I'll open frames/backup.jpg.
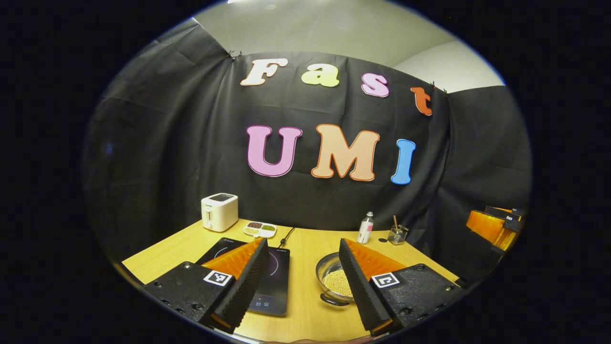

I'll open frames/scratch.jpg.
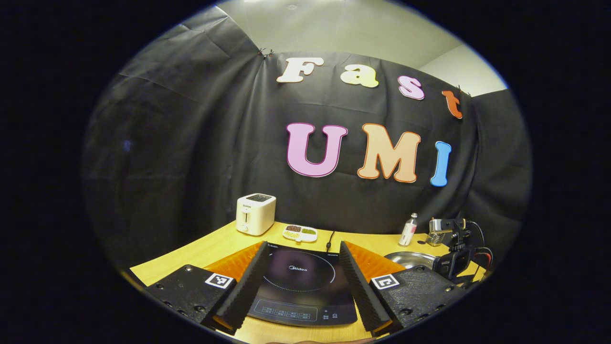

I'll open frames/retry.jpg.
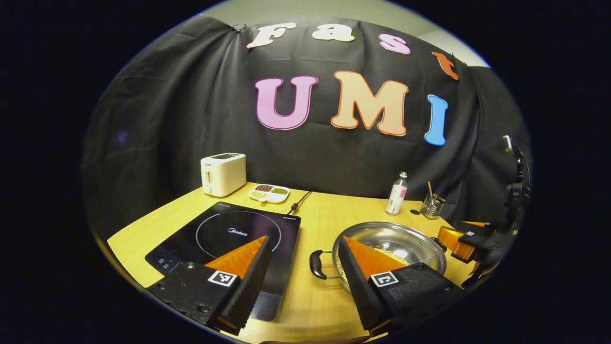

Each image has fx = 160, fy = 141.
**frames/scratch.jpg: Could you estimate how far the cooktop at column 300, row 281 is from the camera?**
27.1 centimetres

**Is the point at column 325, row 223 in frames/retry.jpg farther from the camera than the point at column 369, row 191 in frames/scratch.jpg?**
No

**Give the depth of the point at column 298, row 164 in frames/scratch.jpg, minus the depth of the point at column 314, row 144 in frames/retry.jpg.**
12.7 centimetres

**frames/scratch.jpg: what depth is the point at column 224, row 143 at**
72.8 centimetres

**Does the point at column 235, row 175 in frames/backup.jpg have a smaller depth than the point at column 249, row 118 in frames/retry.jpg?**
No

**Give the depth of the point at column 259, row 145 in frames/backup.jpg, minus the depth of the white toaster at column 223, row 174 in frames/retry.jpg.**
26.6 centimetres

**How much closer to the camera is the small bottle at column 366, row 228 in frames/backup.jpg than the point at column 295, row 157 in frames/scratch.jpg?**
14.0 centimetres

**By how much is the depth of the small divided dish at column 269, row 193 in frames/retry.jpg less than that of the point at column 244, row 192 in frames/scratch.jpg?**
19.3 centimetres

